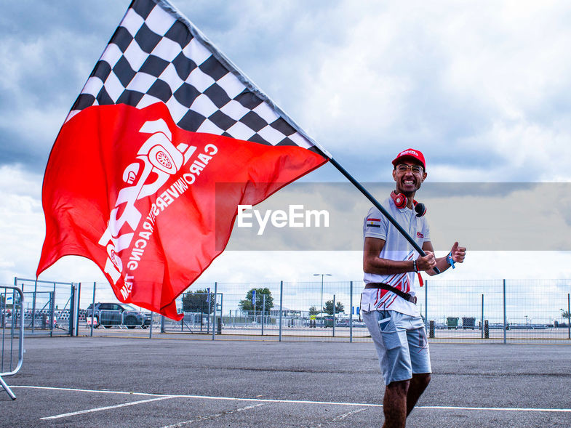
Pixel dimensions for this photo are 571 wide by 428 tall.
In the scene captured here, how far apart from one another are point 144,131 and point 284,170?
3.46 feet

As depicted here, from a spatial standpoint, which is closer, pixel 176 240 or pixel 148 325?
pixel 176 240

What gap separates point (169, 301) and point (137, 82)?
156 centimetres

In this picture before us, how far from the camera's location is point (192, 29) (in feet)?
13.0

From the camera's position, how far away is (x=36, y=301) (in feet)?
73.6

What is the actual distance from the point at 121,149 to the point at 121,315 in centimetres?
2915

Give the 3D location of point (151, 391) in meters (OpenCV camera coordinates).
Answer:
(-1.43, 1.93, 6.60)

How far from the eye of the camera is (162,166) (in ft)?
13.7

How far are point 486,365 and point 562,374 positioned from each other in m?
1.67

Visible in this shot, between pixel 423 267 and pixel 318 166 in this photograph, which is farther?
pixel 318 166

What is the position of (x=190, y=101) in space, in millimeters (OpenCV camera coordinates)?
(-627, -759, 4073)

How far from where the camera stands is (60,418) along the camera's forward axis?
5.00 m

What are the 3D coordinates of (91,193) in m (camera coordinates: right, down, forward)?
(-1.35, -0.14, 4.32)

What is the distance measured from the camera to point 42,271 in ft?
14.1

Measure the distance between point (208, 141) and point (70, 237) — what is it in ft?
3.89

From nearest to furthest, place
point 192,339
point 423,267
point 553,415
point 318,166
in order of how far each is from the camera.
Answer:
1. point 423,267
2. point 318,166
3. point 553,415
4. point 192,339

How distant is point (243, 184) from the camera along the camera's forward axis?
4.01m

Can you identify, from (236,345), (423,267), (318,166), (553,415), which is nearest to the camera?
(423,267)

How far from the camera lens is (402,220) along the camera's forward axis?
355cm

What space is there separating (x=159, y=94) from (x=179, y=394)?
3.44m

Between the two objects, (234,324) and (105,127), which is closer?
(105,127)

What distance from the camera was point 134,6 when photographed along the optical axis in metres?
4.13

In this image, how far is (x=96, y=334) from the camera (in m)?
28.1
